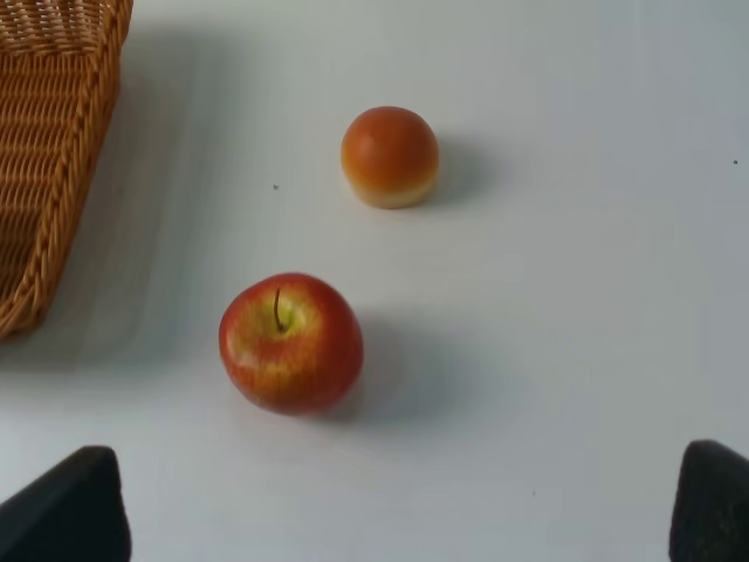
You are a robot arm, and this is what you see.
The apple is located 26 cm from the end effector's fingertips.
